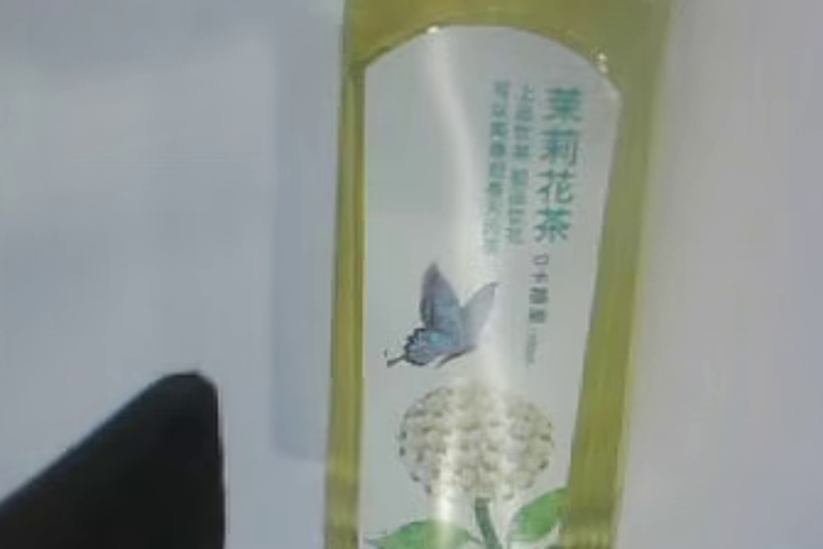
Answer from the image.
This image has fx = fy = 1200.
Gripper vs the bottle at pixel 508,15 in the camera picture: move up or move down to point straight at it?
From the wrist cam's viewpoint, getting the tool on the bottle at pixel 508,15 means going up.
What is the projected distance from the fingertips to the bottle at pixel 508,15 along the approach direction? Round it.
Measured along the approach axis, the fingertips are short of the bottle at pixel 508,15 by 9 centimeters.
